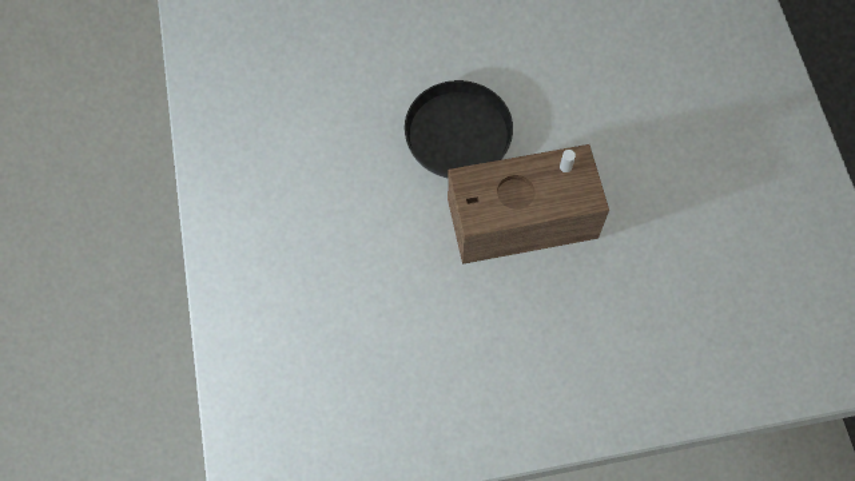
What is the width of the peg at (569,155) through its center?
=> about 1 centimetre
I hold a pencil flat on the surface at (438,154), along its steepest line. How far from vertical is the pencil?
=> about 90°
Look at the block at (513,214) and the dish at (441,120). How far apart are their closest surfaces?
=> about 1 centimetre
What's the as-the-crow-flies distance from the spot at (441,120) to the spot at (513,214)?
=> about 14 centimetres
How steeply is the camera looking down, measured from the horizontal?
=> about 67°
